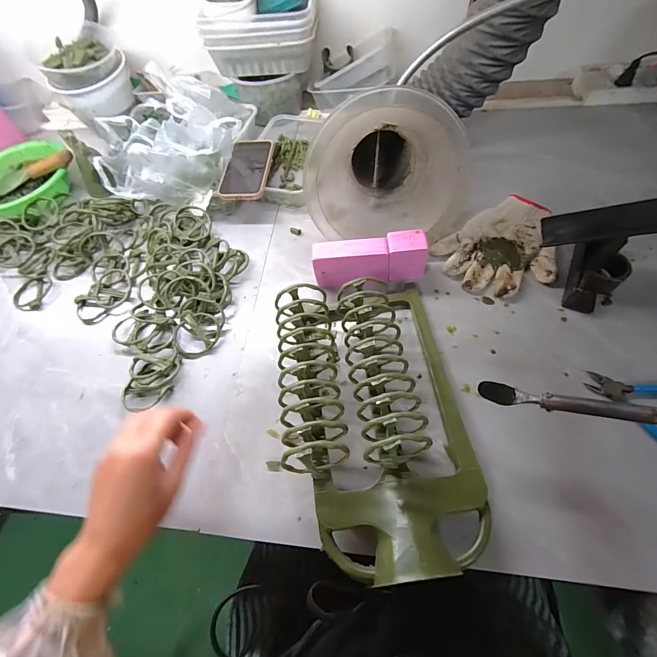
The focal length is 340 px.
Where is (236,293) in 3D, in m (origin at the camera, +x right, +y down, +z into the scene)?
(-0.148, -0.057, 0.551)

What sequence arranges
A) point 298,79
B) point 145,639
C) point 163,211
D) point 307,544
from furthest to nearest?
point 145,639 → point 298,79 → point 163,211 → point 307,544

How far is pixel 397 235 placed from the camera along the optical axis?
0.48 metres

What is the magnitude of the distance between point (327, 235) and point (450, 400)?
293 mm

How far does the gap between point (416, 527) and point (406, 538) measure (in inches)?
0.53

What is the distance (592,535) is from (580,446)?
8.9 cm

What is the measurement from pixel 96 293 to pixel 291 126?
19.85 inches

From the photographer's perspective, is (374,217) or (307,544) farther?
(374,217)

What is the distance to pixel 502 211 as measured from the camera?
21.66 inches

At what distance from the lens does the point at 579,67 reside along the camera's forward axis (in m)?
0.72

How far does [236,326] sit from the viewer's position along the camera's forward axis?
20.68 inches

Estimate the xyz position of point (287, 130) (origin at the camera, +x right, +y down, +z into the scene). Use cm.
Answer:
(-8.8, -41.7, 72.2)

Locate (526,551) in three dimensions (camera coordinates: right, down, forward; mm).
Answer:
(199, 224, 343)

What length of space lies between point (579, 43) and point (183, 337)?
95.7 centimetres

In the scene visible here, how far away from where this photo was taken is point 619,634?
748 millimetres

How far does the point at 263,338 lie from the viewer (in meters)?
0.50

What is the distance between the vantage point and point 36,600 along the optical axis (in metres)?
0.26

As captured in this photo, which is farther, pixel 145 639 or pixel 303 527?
pixel 145 639

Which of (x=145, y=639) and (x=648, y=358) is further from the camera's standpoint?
(x=145, y=639)

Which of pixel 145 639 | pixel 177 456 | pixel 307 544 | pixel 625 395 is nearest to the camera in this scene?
pixel 177 456

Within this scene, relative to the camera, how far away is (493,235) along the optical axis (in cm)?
54.6

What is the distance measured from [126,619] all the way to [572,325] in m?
1.31

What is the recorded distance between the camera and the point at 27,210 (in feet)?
2.12
